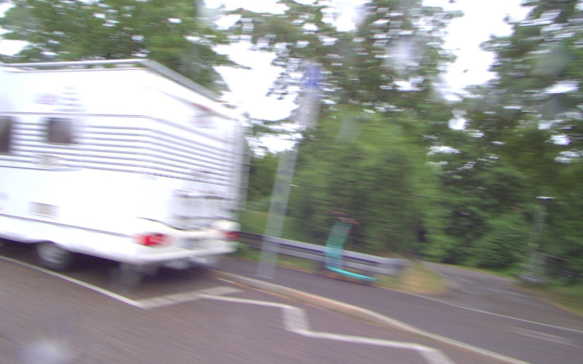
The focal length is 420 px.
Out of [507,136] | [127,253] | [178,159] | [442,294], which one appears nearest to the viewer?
[127,253]

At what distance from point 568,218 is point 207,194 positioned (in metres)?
29.1

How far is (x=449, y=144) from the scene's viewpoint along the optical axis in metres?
11.0

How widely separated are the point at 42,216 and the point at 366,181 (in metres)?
5.94

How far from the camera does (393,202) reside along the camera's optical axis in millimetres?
9518

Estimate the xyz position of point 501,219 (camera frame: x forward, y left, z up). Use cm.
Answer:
(2559, -1305, -224)

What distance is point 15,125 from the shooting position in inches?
250

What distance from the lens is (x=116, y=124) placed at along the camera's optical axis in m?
5.62

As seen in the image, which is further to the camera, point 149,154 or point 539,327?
point 539,327

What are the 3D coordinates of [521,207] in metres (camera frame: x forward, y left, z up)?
(25.10, -14.08, -1.54)

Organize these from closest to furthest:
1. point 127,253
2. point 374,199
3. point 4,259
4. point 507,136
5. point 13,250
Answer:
point 127,253, point 4,259, point 13,250, point 374,199, point 507,136

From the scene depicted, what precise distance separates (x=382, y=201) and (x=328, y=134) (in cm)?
281

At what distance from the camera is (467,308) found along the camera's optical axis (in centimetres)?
707

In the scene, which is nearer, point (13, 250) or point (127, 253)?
point (127, 253)

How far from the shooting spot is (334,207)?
9.84 meters

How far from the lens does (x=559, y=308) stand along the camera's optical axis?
8.93 m

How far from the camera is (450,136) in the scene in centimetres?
1124

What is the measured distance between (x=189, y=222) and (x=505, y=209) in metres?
24.6

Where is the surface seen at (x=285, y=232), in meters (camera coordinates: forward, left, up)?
(10.45, 0.15, -1.24)

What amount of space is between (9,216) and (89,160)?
1.74m

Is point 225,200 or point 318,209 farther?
point 318,209

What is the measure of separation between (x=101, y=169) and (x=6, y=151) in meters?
2.86

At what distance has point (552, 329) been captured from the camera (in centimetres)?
614
